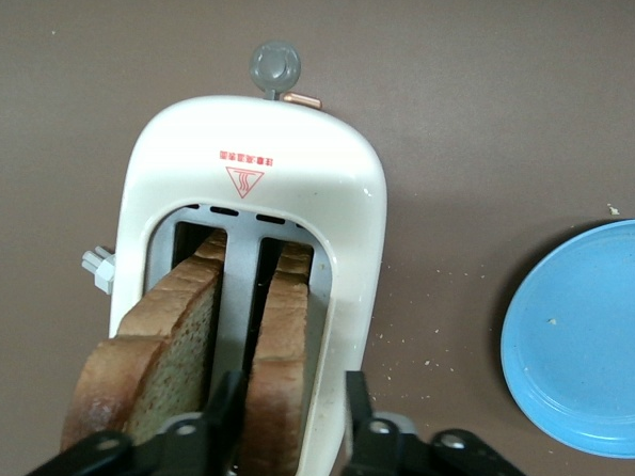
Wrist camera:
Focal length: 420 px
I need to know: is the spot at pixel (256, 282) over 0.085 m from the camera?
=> Yes.
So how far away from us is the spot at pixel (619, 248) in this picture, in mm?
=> Approx. 318 mm.
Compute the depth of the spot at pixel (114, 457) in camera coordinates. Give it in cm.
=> Approx. 10.5 cm.
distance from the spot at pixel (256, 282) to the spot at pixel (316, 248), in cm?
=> Approx. 3.4 cm.
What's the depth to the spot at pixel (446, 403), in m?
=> Approx. 0.367 m.
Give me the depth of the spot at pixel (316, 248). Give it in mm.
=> Approx. 190 mm.
